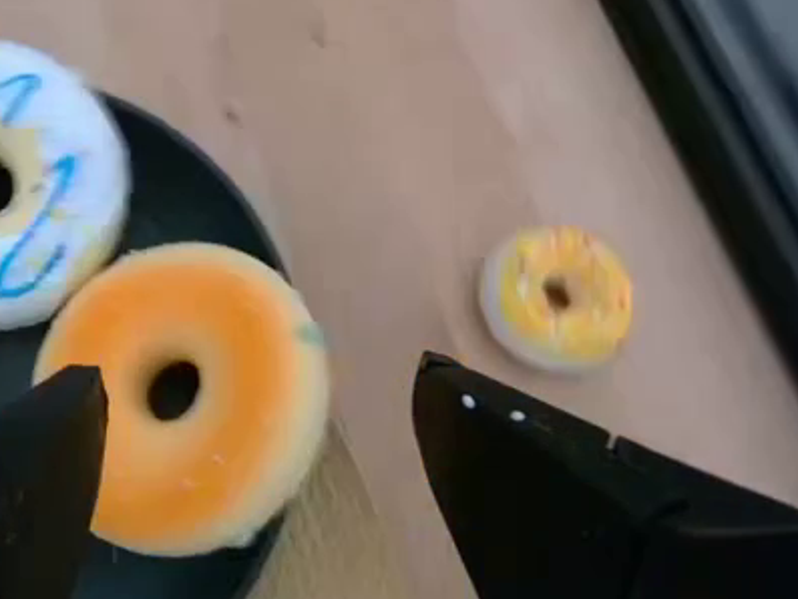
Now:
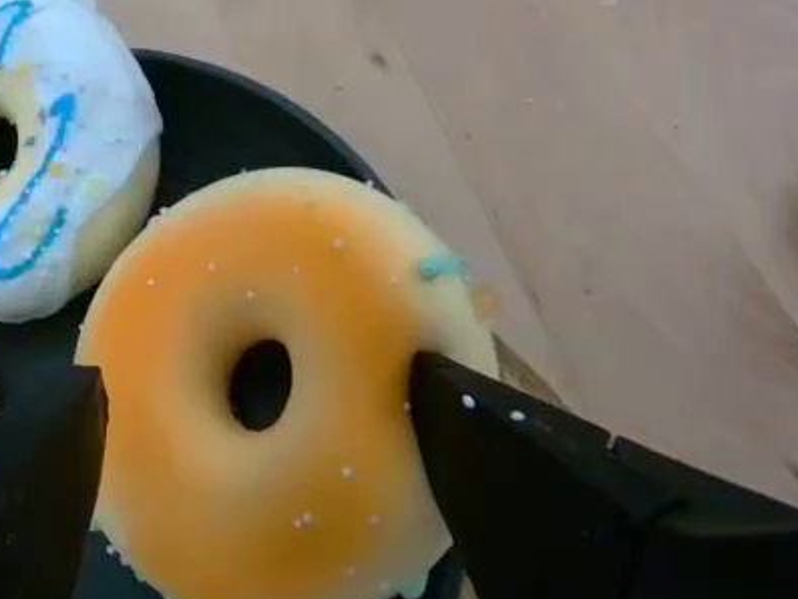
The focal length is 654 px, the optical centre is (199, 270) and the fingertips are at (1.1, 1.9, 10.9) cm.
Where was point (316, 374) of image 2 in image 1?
[220, 393]
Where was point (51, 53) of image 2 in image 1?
[54, 121]
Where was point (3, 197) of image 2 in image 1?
[11, 232]
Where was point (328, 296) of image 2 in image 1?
[236, 343]
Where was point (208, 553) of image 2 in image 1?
[131, 501]
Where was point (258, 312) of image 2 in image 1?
[186, 345]
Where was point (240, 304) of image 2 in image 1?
[175, 338]
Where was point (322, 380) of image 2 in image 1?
[224, 397]
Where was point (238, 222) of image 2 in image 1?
[184, 279]
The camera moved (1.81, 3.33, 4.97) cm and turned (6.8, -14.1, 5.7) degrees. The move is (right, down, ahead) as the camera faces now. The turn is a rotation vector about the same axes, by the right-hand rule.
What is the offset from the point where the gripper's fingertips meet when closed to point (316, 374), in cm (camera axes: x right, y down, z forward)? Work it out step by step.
In image 1: (220, 393)
Lens distortion: small
With the camera's turn undone = (220, 393) rotated by (-6.8, 14.1, -5.7) degrees = (406, 472)
Disparity in y = 472 - 374 = 98 px
Pixels from centre = 472 - 270 = 202 px
Depth = (focal length · move down - pixels from centre · move ahead) / disparity = (654 · 3.33 - 202 · 4.97) / 98 = (2177.82 - 1003.94) / 98 = 1173.88 / 98 = 12.0 cm
Right of the camera = (x - centre x) · depth / focal length = (316 - 199) · 12.0 / 654 = 2.1 cm
Down from the camera = (y - centre y) · depth / focal length = (374 - 270) · 12.0 / 654 = 1.9 cm
Offset = (right, down, depth) - fingertips = (2.1, 1.9, 12.0) - (1.1, 1.9, 10.9) = (1.0, 0.0, 1.1) cm
If I closed now, would that point be between the fingertips? maybe
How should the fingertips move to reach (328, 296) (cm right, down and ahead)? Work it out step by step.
In image 1: (236, 343)
Lens distortion: small
With the camera's turn undone = (236, 343) rotated by (-6.8, 14.1, -5.7) degrees = (418, 416)
Disparity in y = 416 - 296 = 120 px
Pixels from centre = 416 - 270 = 146 px
Depth = (focal length · move down - pixels from centre · move ahead) / disparity = (654 · 3.33 - 146 · 4.97) / 120 = (2177.82 - 725.62) / 120 = 1452.2 / 120 = 12.1 cm
Right of the camera = (x - centre x) · depth / focal length = (328 - 199) · 12.1 / 654 = 2.4 cm
Down from the camera = (y - centre y) · depth / focal length = (296 - 270) · 12.1 / 654 = 0.5 cm
Offset = (right, down, depth) - fingertips = (2.4, 0.5, 12.1) - (1.1, 1.9, 10.9) = (1.3, -1.4, 1.2) cm
If I closed now, would that point be between the fingertips? no
